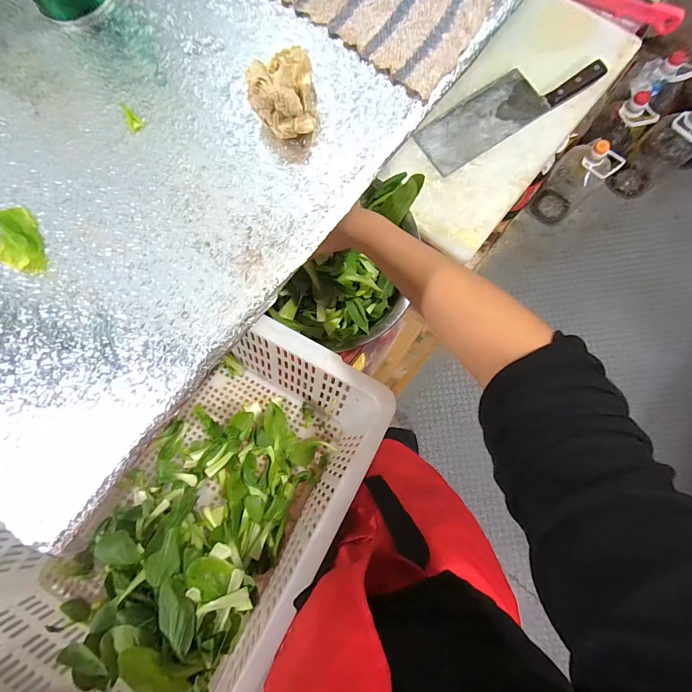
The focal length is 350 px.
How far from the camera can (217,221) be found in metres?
0.199

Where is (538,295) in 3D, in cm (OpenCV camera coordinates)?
(80.1, -21.0, 146.9)

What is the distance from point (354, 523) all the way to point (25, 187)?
53.6cm

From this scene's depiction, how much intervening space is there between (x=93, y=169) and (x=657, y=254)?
1.830 metres

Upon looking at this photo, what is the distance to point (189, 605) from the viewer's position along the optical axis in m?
0.472

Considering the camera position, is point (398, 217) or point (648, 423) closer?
point (398, 217)

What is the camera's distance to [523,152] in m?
0.653

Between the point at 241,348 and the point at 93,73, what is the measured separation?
1.368 ft

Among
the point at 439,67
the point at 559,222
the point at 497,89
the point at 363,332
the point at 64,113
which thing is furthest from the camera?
the point at 559,222

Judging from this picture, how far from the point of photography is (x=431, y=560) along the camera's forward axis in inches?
14.81

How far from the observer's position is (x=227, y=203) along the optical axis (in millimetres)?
200

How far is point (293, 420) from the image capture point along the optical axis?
2.123 ft

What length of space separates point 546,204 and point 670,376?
0.821m

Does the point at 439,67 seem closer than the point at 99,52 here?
Yes

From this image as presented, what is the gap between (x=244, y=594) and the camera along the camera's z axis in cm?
48.7

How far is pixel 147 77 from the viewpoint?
21.7 cm

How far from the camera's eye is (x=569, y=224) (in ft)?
4.528

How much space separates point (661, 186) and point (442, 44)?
5.518ft

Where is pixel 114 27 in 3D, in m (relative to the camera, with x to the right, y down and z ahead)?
(-0.147, -0.203, 0.225)

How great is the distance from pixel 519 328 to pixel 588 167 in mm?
1182

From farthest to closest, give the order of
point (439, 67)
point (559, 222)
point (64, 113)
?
1. point (559, 222)
2. point (64, 113)
3. point (439, 67)

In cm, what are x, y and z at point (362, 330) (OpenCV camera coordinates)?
(2.6, -2.5, 56.2)

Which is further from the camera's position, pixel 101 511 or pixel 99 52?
pixel 101 511
